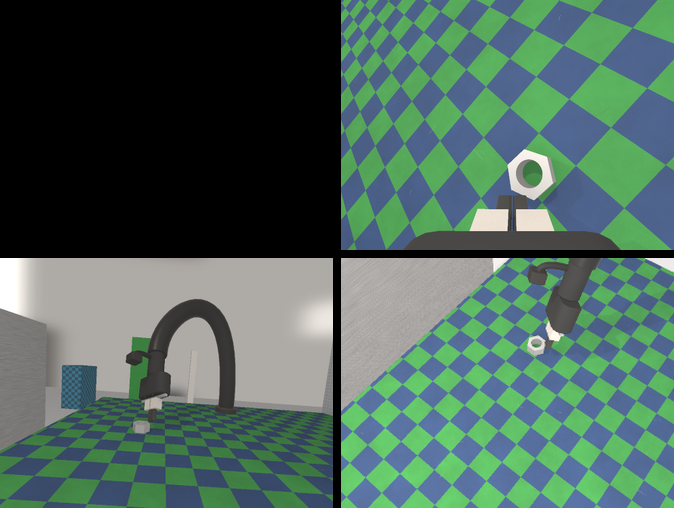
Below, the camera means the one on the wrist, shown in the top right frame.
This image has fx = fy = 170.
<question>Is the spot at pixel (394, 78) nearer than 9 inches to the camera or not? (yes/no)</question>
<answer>No</answer>
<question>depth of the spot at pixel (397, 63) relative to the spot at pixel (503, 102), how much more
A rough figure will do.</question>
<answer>Depth difference is 4 inches.</answer>
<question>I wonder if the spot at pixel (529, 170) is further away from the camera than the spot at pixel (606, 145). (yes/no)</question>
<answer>Yes</answer>
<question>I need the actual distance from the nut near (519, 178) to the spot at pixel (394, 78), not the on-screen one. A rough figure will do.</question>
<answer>Estimated: 11 inches.</answer>
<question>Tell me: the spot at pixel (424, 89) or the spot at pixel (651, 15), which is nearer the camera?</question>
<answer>The spot at pixel (651, 15) is nearer the lens.</answer>
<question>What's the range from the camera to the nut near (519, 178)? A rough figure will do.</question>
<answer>6 inches from the camera.</answer>
